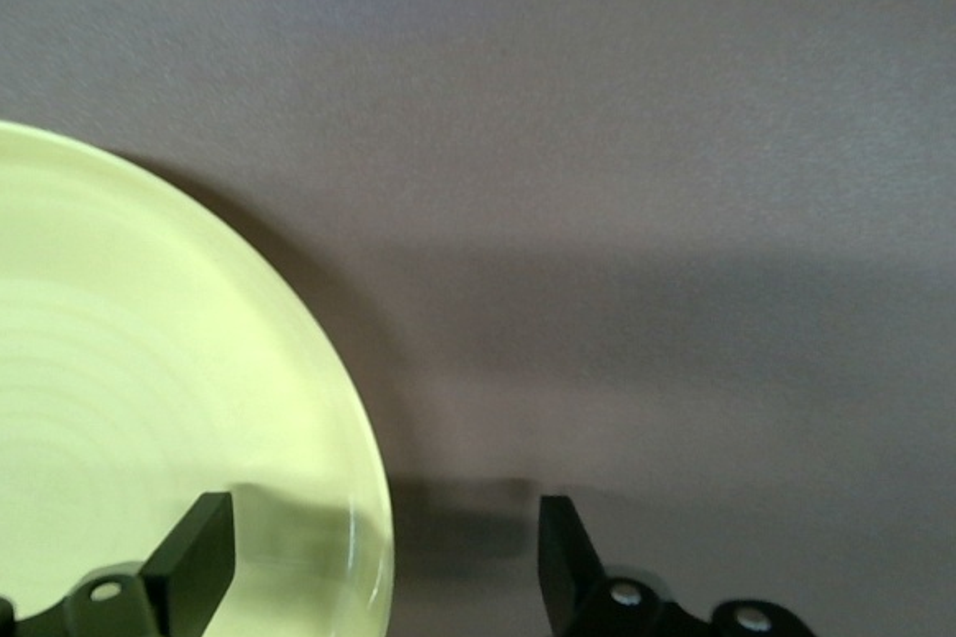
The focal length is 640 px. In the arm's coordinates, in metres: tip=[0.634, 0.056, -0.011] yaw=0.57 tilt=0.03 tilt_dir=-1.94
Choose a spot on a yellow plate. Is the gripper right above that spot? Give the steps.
Yellow plate: pixel (86, 403)
Where the gripper would land: (392, 521)
Gap right in the picture: about -0.071 m
Gap up in the picture: about 0.035 m
Picture right, in the arm's axes = (cos(yaw), sin(yaw)) = (cos(0.57), sin(0.57)) = (0.842, 0.540)
Picture up, in the arm's axes = (-sin(yaw), cos(yaw)) = (-0.540, 0.842)
Move = gap right * picture right + gap up * picture up = -0.071 * (0.842, 0.540) + 0.035 * (-0.540, 0.842) = (-0.079, -0.009) m
Goal = tip + move = (0.634, 0.056) + (-0.079, -0.009) = (0.555, 0.047) m
Length of the move = sqrt((-0.079)^2 + (-0.009)^2) = 0.080 m
Lined up (within 0.02 m)? 0.080 >= 0.02, so no
